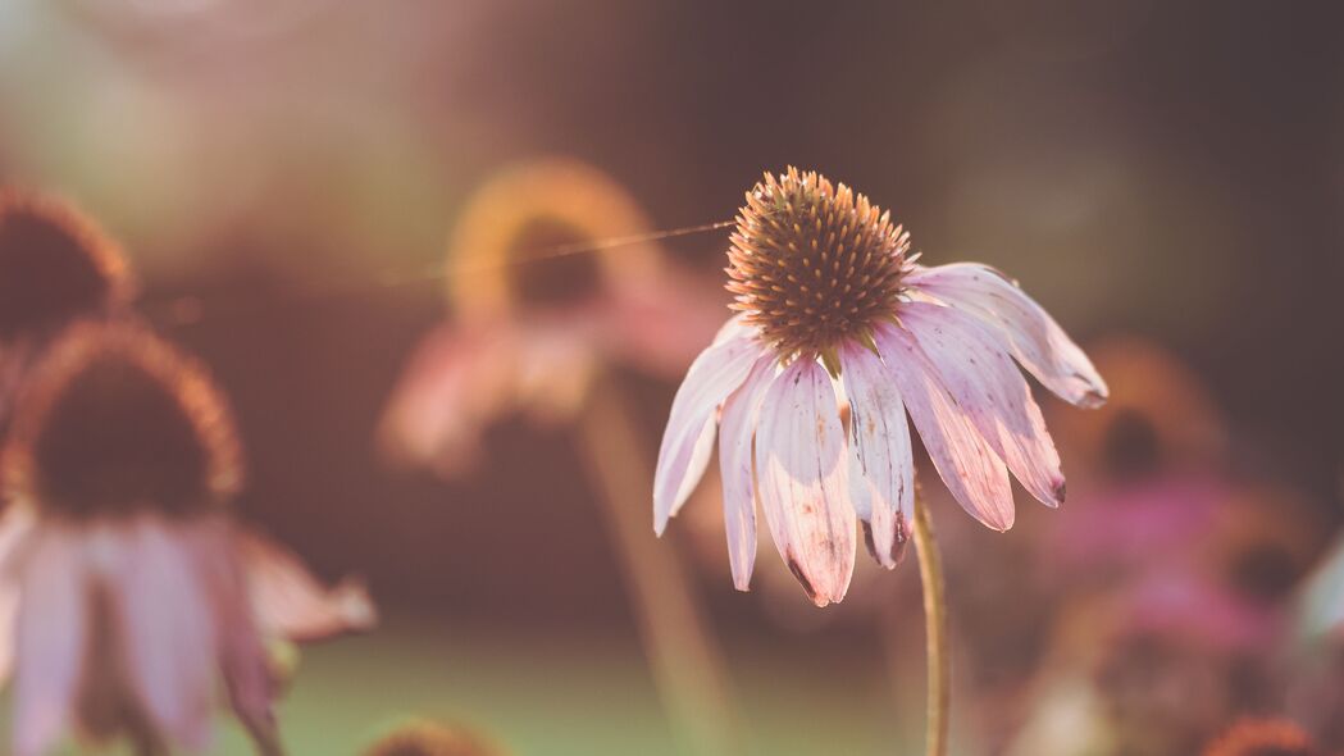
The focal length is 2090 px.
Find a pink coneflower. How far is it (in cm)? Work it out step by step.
Position in the image: (862, 361)
Edges: (669, 423), (1073, 342)
Apparent size = sqrt((1073 - 669)**2 + (423 - 342)**2) = 412 px
Physical size ~ 6.0 cm
Depth = focal length * physical size / apparent size = 2090 * 6.0 / 412 = 30.4 cm
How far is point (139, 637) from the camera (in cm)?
36.0
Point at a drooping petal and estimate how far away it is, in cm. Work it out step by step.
Position in the image: (806, 481)
Edges: (791, 365), (823, 604)
Apparent size = sqrt((823 - 791)**2 + (604 - 365)**2) = 241 px
Physical size ~ 3.5 cm
Depth = focal length * physical size / apparent size = 2090 * 3.5 / 241 = 30.4 cm
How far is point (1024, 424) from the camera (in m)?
0.296
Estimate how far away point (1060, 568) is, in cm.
56.5
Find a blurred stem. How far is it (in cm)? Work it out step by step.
Position in the image: (656, 578)
Edges: (592, 390), (715, 754)
Apparent size = sqrt((715 - 592)**2 + (754 - 390)**2) = 384 px
Physical size ~ 10.2 cm
Depth = focal length * physical size / apparent size = 2090 * 10.2 / 384 = 55.5 cm
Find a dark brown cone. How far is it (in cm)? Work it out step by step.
Position in the image: (815, 264)
Edges: (757, 185), (870, 340)
Apparent size = sqrt((870 - 757)**2 + (340 - 185)**2) = 192 px
Physical size ~ 3.0 cm
Depth = focal length * physical size / apparent size = 2090 * 3.0 / 192 = 32.7 cm
